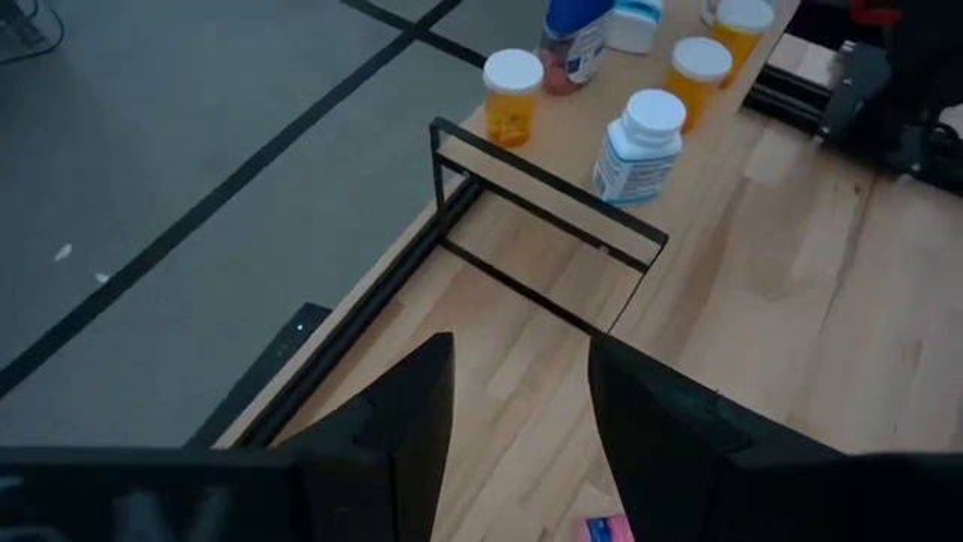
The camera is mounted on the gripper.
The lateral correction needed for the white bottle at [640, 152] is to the right.
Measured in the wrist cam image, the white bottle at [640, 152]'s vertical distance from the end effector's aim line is 0.02 meters up.
